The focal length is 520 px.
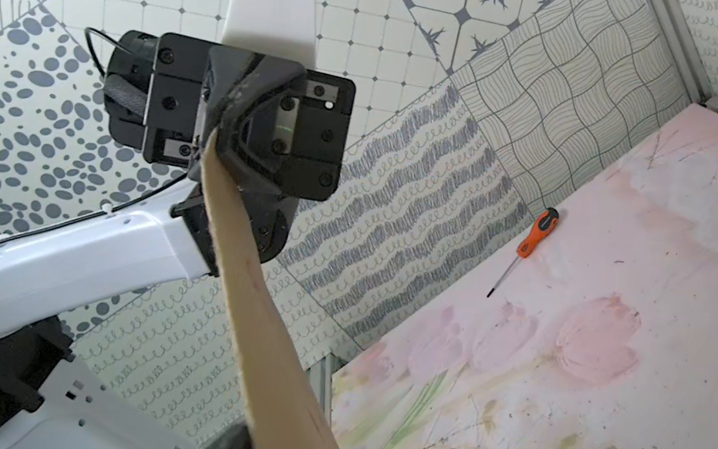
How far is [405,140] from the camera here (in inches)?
29.97

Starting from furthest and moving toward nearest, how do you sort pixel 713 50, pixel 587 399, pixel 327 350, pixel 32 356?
pixel 327 350, pixel 713 50, pixel 587 399, pixel 32 356

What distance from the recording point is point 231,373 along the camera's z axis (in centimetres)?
92.6

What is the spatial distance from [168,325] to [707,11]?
2.910 ft

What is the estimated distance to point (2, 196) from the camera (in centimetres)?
78.0

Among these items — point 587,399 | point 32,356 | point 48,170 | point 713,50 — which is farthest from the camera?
point 48,170

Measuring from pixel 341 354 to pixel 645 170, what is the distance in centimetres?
56.3

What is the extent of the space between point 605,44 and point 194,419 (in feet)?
2.809

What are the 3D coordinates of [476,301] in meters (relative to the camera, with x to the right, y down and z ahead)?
(0.175, 0.103, 0.758)

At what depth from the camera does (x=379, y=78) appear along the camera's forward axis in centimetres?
72.0

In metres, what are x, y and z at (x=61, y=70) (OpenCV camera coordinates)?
(-0.344, -0.178, 0.708)

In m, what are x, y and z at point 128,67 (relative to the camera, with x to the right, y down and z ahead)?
(-0.138, -0.094, 0.359)

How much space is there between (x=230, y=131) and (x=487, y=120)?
1.944ft

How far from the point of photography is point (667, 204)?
0.617 m

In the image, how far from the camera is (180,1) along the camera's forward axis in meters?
0.673

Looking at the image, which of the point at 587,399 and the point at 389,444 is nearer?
the point at 587,399

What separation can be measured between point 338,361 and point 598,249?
1.538 feet

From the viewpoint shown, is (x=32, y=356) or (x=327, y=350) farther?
(x=327, y=350)

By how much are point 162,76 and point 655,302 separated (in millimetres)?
524

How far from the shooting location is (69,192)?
0.781 m

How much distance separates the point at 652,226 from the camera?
613mm

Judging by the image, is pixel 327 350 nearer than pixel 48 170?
No

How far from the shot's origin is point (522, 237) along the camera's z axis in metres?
0.779
